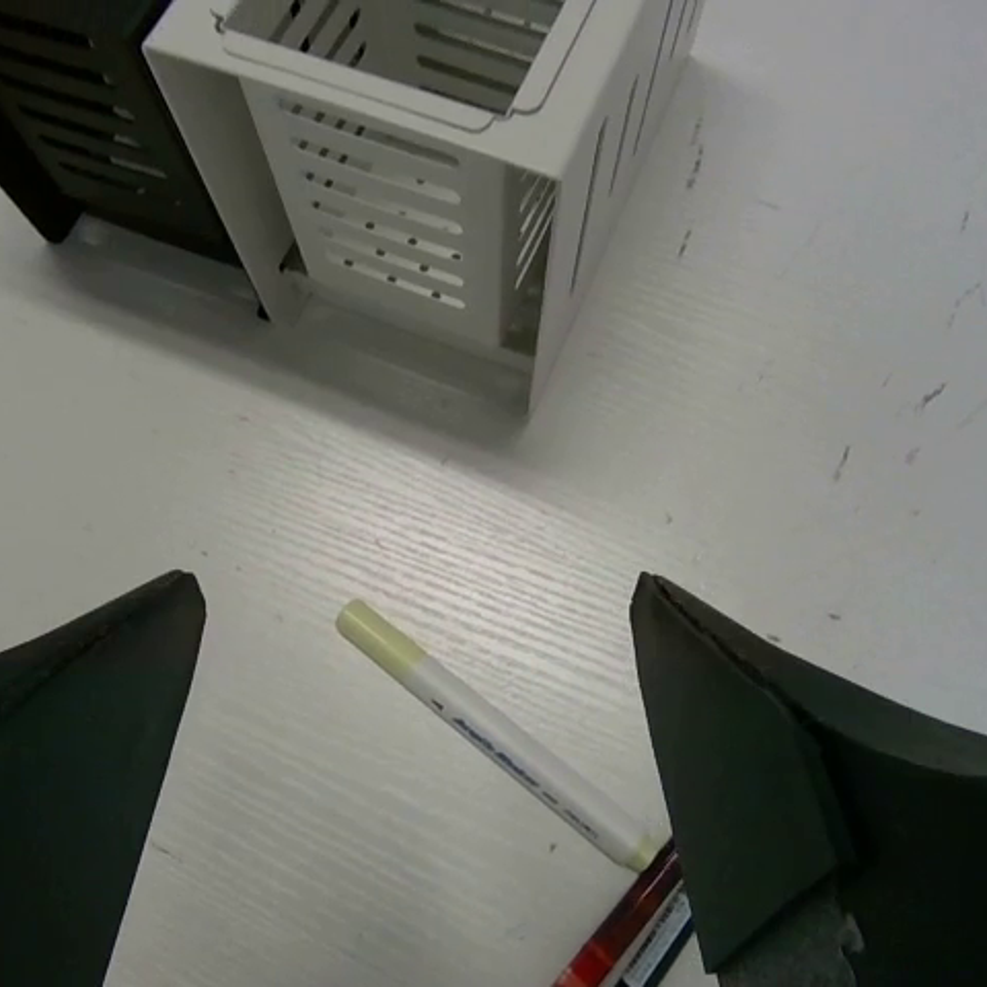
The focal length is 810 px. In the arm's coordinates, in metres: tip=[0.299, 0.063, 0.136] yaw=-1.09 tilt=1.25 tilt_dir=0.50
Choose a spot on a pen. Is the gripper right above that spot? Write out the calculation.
Pen: pixel (582, 807)
Spot straight below the gripper: (448, 686)
Offset right in the picture ≈ 0.041 m
Offset up in the picture ≈ -0.037 m
Picture right, in the arm's axes = (cos(yaw), sin(yaw)) = (cos(-1.09), sin(-1.09)) = (0.462, -0.887)
Picture up, in the arm's axes = (-sin(yaw), cos(yaw)) = (0.887, 0.462)
Move = offset right × picture right + offset up × picture up = 0.041 × (0.462, -0.887) + (-0.037) × (0.887, 0.462) = (-0.014, -0.053) m
New position = tip + move = (0.299, 0.063) + (-0.014, -0.053) = (0.285, 0.010) m
Distance to move = √((-0.014)² + (-0.053)²) = 0.055 m
Lined up (within 0.02 m)? 0.055 ≥ 0.02, so no
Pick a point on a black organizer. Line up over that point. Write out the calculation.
Black organizer: pixel (44, 87)
Spot straight below the gripper: (448, 686)
Offset right in the picture ≈ -0.121 m
Offset up in the picture ≈ 0.169 m
Picture right, in the arm's axes = (cos(yaw), sin(yaw)) = (cos(-1.09), sin(-1.09)) = (0.462, -0.887)
Picture up, in the arm's axes = (-sin(yaw), cos(yaw)) = (0.887, 0.462)
Move = offset right × picture right + offset up × picture up = -0.121 × (0.462, -0.887) + 0.169 × (0.887, 0.462) = (0.094, 0.185) m
New position = tip + move = (0.299, 0.063) + (0.094, 0.185) = (0.393, 0.248) m
Distance to move = √(0.094² + 0.185²) = 0.208 m
Lined up to begin with (within 0.02 m)? 0.208 ≥ 0.02, so no
